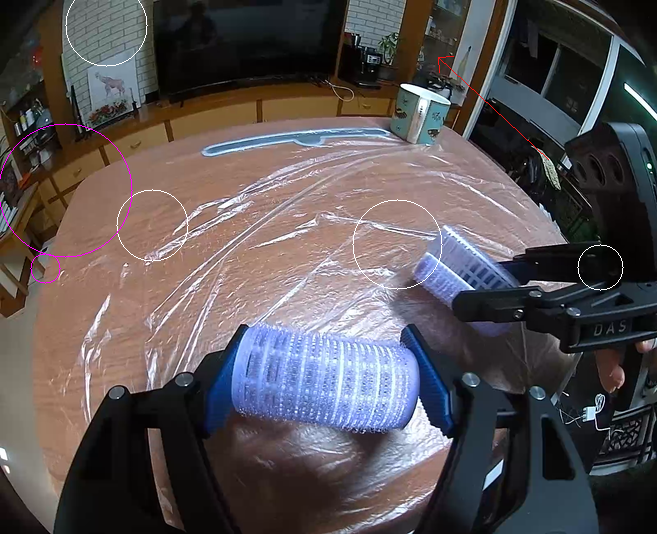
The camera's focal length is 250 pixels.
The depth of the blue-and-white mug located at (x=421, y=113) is 0.293 m.
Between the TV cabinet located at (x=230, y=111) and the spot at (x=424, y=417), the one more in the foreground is the spot at (x=424, y=417).
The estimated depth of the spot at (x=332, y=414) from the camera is 0.075 m.
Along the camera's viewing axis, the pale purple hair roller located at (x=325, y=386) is 0.076 m out.
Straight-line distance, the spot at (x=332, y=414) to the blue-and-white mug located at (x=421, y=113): 0.374 m.
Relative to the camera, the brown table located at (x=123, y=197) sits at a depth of 0.207 m.
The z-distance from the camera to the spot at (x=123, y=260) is 0.164 m.
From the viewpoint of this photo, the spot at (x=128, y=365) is 0.119 m away.
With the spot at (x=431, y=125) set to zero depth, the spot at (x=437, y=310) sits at -0.138 m.
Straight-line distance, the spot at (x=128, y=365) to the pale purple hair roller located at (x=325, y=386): 0.140 m.
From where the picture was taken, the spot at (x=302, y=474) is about 0.104 m away.
